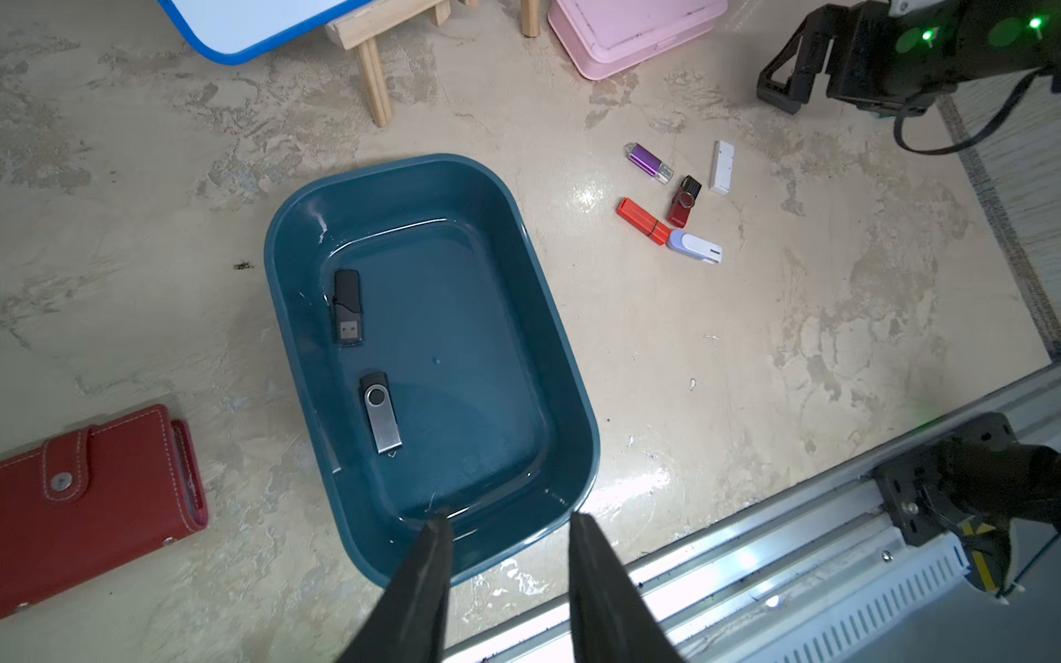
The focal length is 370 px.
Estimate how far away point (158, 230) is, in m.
0.269
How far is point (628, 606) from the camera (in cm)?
6.5
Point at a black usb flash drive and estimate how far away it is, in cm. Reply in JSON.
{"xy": [347, 306], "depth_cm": 27.6}
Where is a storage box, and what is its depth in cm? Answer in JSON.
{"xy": [553, 345], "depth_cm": 26.4}
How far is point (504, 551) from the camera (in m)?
0.222
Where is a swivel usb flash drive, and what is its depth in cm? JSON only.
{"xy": [379, 413], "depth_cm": 26.5}
